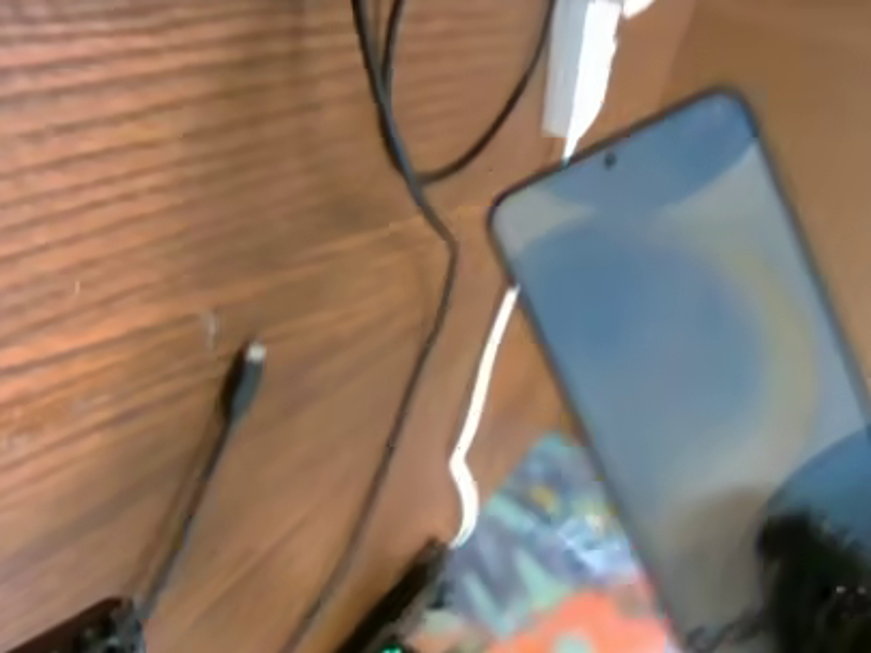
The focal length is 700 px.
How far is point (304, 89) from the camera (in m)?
0.252
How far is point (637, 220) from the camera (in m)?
0.188
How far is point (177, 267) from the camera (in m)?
0.233
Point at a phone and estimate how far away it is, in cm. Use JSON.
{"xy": [646, 237], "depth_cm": 18.8}
